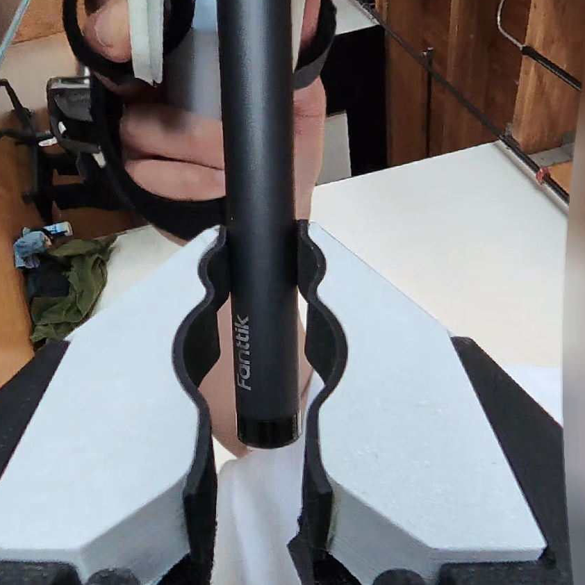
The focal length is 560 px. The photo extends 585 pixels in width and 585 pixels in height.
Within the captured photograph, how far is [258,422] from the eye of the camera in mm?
142

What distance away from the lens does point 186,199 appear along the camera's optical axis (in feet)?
0.695

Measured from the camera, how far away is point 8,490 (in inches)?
2.73

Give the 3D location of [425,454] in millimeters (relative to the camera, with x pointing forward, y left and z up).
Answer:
(76, -17, -21)

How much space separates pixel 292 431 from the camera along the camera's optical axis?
0.474 feet

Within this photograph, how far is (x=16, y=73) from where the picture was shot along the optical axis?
3.437m

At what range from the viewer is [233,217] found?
132mm

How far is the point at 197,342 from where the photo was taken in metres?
0.102

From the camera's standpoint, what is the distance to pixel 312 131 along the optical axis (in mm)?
228

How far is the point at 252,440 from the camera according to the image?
0.145 m
